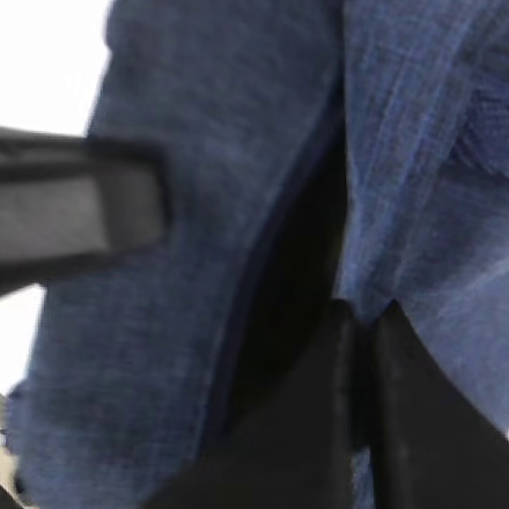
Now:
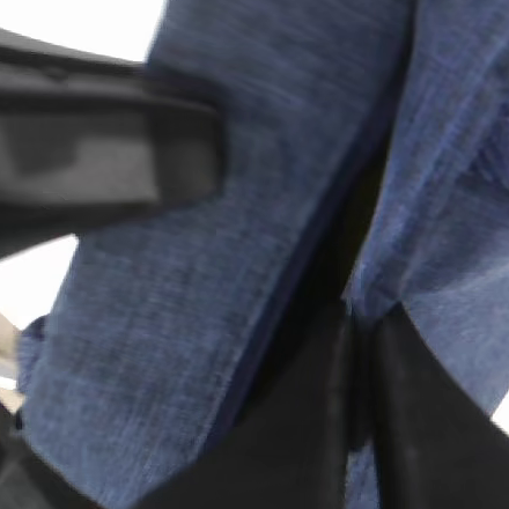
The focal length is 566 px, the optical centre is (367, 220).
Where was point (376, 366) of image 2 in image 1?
on the gripper
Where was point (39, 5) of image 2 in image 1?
[75, 86]
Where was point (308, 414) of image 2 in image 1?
on the gripper
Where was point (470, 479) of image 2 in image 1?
on the gripper
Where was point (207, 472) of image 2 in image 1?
on the gripper
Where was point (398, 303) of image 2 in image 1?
moved
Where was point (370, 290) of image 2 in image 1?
moved
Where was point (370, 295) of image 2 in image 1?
moved
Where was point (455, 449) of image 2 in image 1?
on the gripper
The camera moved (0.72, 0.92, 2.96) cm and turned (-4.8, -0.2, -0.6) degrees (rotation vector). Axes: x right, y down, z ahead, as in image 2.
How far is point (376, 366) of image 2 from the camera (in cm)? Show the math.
Same point in image 1: it moves with the camera, so can't triangulate
Depth by eye ≈ 9.6 cm
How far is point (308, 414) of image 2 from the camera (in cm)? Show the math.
Same point in image 1: it moves with the camera, so can't triangulate
Depth by eye ≈ 7.8 cm
